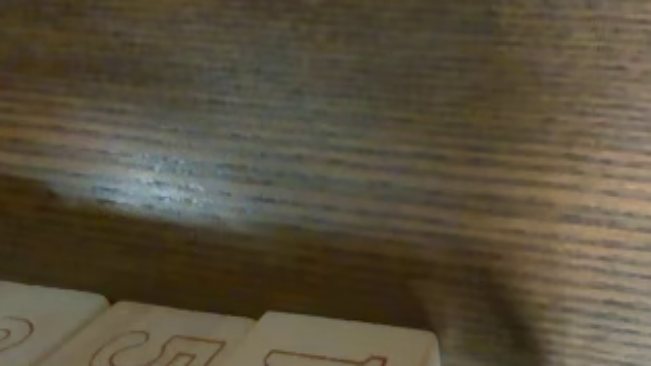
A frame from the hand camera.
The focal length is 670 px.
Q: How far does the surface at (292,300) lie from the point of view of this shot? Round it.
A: 4 inches
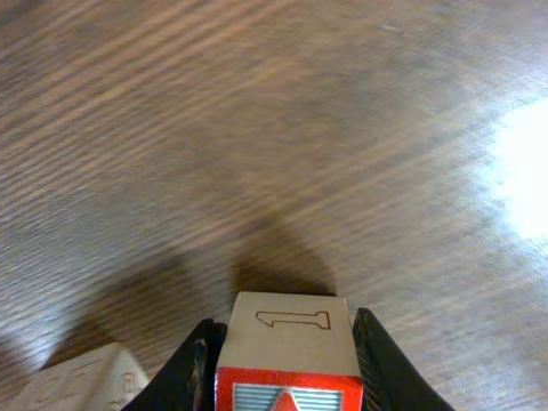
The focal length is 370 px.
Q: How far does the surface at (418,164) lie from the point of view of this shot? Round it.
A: 4 inches
